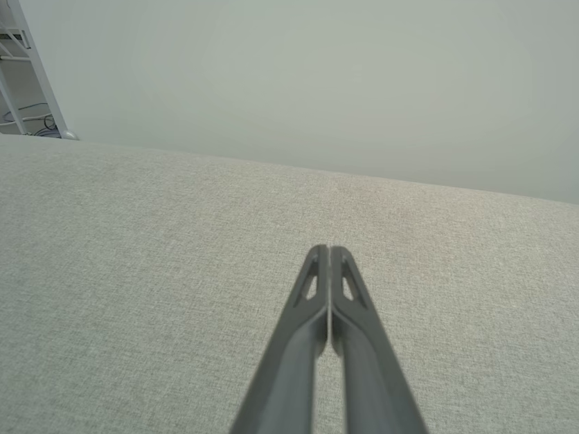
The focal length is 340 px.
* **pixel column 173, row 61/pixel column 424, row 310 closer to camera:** pixel column 424, row 310
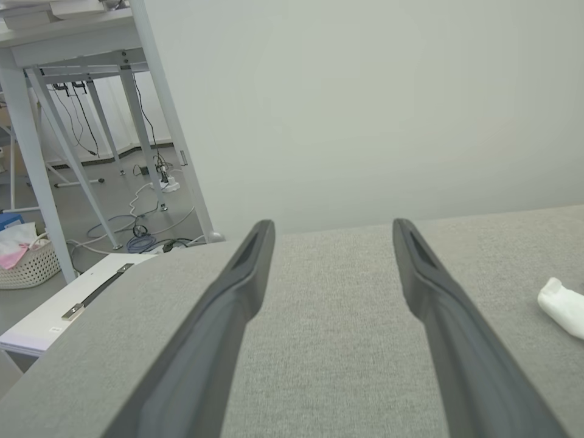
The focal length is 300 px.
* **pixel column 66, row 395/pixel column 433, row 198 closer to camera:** pixel column 66, row 395
